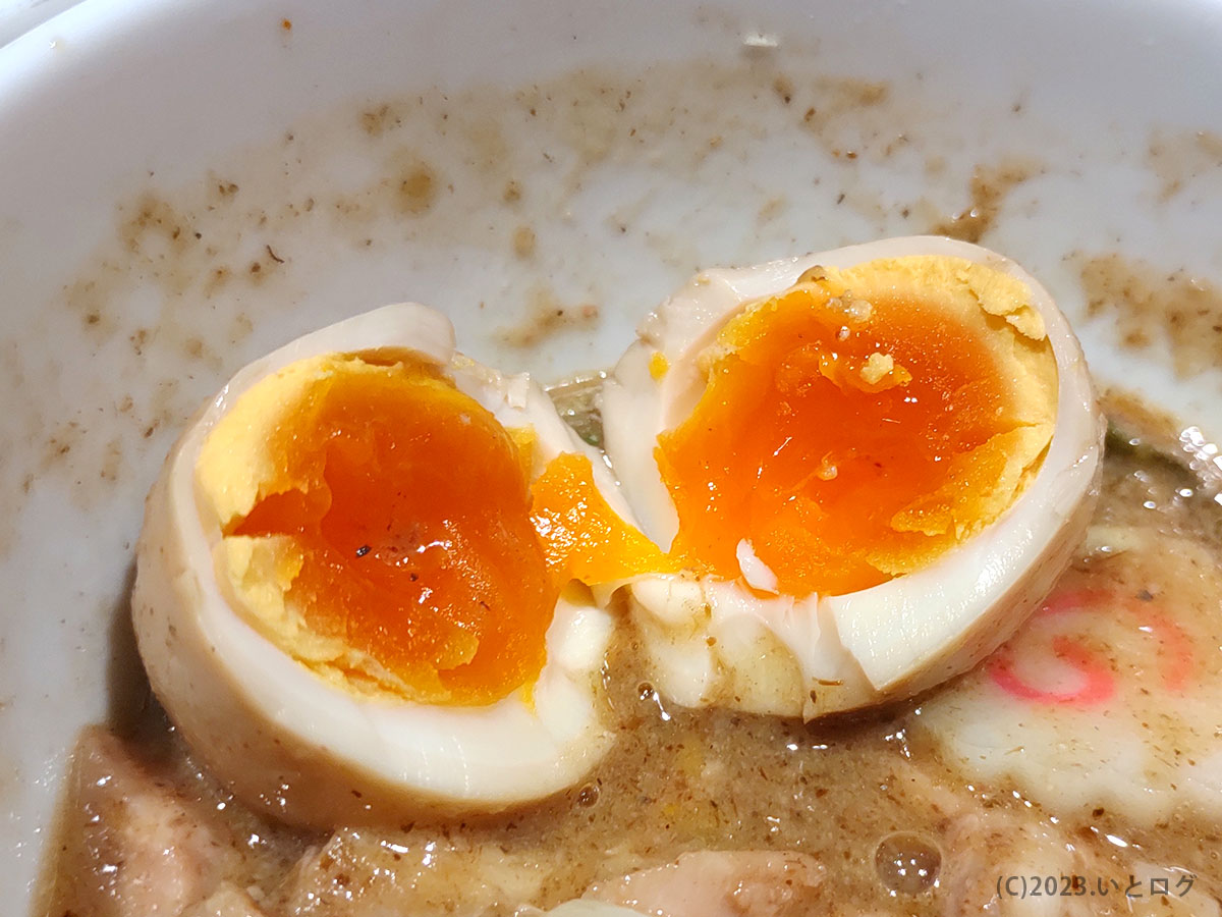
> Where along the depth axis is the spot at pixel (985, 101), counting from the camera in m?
roughly 0.156 metres
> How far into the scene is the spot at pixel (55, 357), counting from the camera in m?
roughly 0.134 metres
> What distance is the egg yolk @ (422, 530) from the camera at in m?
roughly 0.135 metres
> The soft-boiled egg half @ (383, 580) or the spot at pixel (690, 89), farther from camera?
the spot at pixel (690, 89)
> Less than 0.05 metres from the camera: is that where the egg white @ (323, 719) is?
no
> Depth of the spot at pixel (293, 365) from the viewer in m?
roughly 0.132 metres
